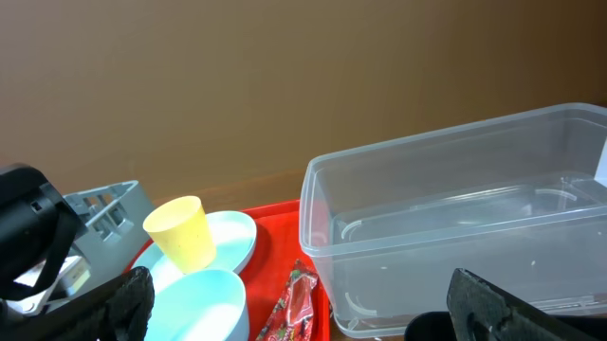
Prompt: To slip past the cup without contact, should the gripper travel along the left or right part of the frame?
Response: Right.

Prompt: With the camera's rightward direction counted as positive, is the sideways correction the gripper needs to line up with the cup positive or negative?
Response: Negative.

